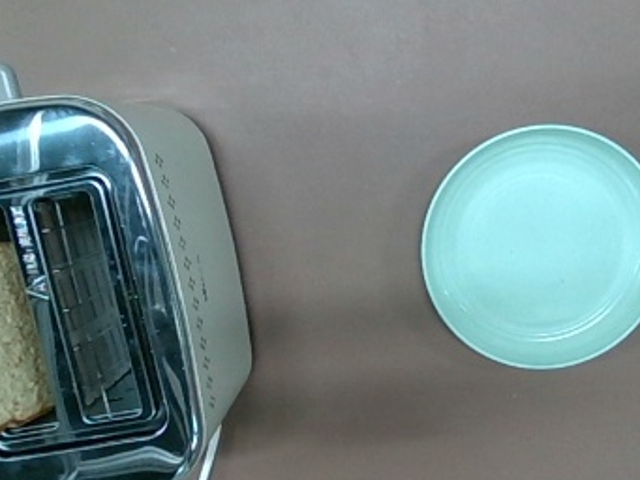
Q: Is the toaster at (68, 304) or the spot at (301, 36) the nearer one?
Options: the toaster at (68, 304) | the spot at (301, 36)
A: the toaster at (68, 304)
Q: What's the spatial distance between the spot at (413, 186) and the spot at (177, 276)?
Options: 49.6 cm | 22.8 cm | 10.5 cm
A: 22.8 cm
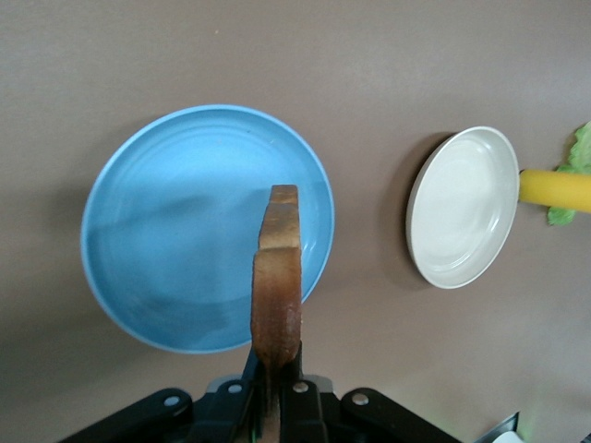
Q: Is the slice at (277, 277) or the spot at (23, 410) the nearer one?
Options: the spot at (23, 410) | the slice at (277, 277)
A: the slice at (277, 277)
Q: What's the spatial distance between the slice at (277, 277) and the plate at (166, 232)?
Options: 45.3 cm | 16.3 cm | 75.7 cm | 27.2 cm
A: 16.3 cm
